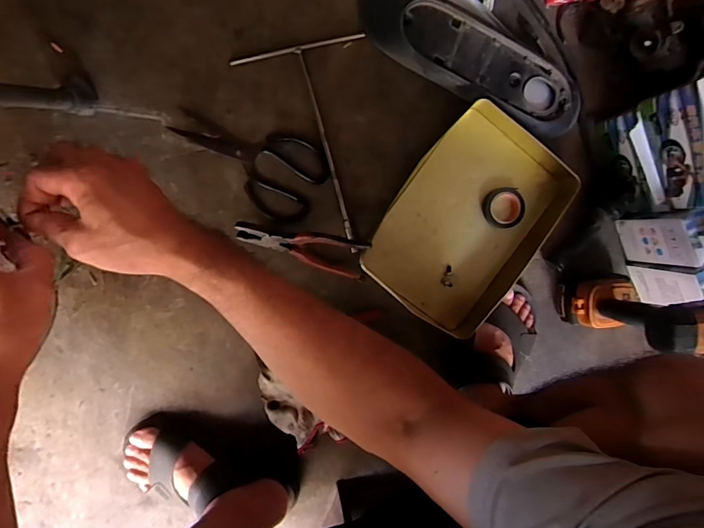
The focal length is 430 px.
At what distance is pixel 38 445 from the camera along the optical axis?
2.201ft

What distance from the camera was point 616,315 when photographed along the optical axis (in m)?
0.583

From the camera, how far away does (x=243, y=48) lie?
62.0cm

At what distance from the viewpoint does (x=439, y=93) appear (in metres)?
0.625

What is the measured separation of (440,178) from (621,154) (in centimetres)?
29.1

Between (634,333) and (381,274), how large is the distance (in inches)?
17.35

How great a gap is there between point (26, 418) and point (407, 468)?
1.997 feet

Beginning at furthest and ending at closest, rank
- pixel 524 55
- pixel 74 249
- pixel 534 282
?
1. pixel 534 282
2. pixel 524 55
3. pixel 74 249

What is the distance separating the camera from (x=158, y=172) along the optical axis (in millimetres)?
640

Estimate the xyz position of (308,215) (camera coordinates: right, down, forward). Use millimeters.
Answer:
(-64, -73, 653)

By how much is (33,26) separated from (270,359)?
57.7 cm

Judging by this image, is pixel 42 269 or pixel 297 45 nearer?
pixel 42 269

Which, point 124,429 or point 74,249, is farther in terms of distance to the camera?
point 124,429

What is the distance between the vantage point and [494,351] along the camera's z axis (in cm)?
62.3

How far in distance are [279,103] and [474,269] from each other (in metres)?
0.390

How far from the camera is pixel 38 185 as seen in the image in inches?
13.38

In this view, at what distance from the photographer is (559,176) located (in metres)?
0.633

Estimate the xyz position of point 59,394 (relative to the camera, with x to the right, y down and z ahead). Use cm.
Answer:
(-42.0, 19.0, 66.4)

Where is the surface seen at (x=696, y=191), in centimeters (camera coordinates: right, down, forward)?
(45.9, -9.7, 52.8)

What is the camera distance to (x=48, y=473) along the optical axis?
678 millimetres

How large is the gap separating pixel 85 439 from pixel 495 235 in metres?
0.689

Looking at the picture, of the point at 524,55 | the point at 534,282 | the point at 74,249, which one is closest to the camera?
the point at 74,249

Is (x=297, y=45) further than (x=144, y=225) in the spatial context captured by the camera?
Yes
